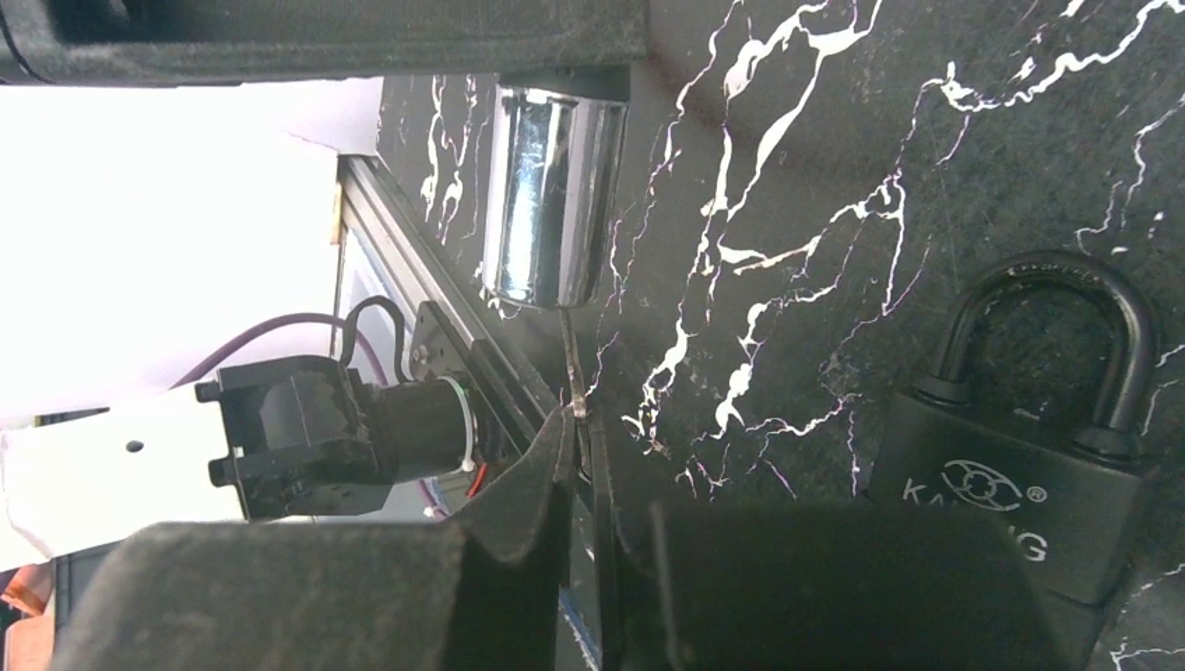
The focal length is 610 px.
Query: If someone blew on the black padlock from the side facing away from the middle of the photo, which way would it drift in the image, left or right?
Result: Left
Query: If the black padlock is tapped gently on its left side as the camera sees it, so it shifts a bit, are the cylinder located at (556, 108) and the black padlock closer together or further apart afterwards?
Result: Further apart
